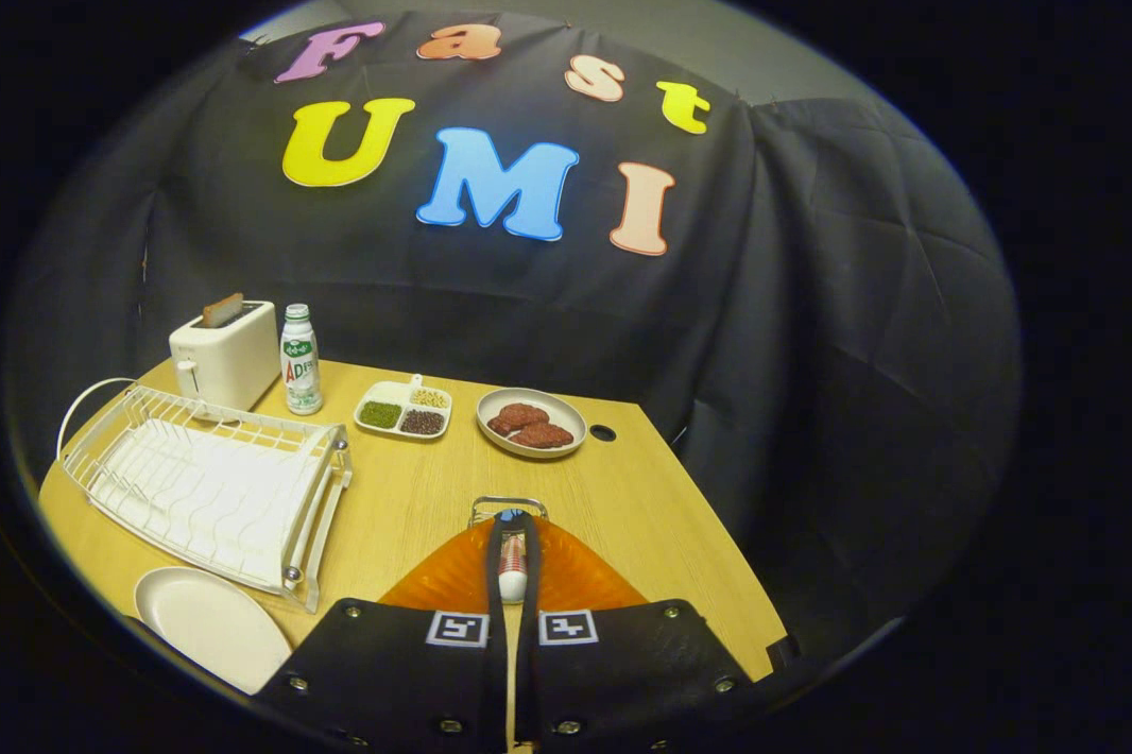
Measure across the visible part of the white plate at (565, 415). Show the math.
True size ≈ 19.3 cm
Opposite edges: (477, 407), (584, 439)
Apparent size = sqrt((584 - 477)^2 + (439 - 407)^2) = 112 px
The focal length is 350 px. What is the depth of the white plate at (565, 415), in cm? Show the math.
Depth = focal length * true size / apparent size = 350 * 19.3 / 112 = 60.3 cm
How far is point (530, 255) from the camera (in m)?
0.75
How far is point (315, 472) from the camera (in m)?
0.29
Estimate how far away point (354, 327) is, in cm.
74.8
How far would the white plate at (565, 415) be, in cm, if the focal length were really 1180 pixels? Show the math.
Depth = focal length * true size / apparent size = 1180 * 19.3 / 112 = 203.3 cm
